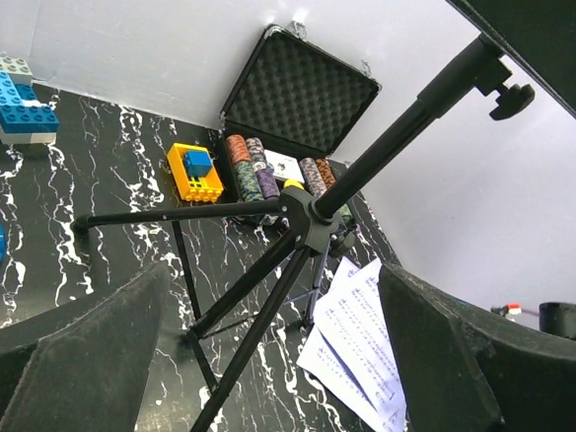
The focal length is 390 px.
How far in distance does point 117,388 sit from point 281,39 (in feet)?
2.230

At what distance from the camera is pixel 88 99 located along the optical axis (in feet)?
2.102

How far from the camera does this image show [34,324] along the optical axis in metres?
0.082

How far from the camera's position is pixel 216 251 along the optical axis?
1.972 feet

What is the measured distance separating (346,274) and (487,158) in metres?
0.390

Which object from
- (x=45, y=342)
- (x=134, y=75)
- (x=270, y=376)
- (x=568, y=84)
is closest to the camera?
(x=45, y=342)

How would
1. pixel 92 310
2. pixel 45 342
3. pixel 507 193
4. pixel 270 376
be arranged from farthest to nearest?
pixel 507 193, pixel 270 376, pixel 92 310, pixel 45 342

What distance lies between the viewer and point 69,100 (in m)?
0.614

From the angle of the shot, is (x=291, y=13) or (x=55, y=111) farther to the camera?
(x=291, y=13)

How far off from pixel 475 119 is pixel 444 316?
0.872 metres

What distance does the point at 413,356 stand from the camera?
11.3 cm

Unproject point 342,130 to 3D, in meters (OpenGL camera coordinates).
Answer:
(0.127, 0.197, -0.903)

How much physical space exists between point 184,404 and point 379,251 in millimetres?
582

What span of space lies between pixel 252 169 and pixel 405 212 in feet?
1.436

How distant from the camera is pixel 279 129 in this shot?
0.837m

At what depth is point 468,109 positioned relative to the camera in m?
0.865

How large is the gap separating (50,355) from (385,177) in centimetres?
99.6

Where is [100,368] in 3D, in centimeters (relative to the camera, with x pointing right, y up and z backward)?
(-4.6, -3.7, -9.2)

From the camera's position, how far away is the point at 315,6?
0.675m

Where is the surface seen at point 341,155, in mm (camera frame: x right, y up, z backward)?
(143, 161, -1038)

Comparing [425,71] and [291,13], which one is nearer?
[291,13]

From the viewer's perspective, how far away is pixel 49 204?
482 millimetres
